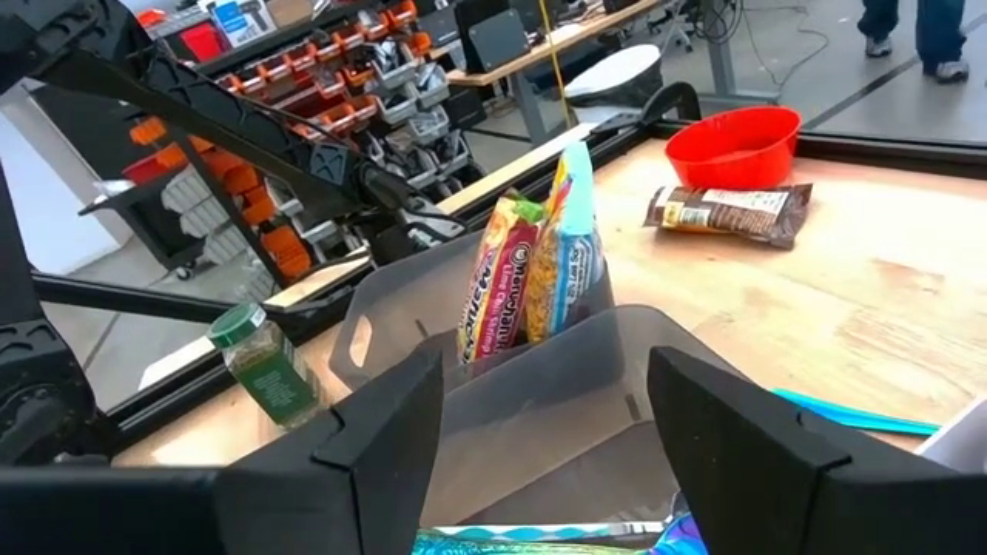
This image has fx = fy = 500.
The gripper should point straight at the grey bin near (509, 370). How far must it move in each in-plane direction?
left: 0.4 cm and down: 8.1 cm
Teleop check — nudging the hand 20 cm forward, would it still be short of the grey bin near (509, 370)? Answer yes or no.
no
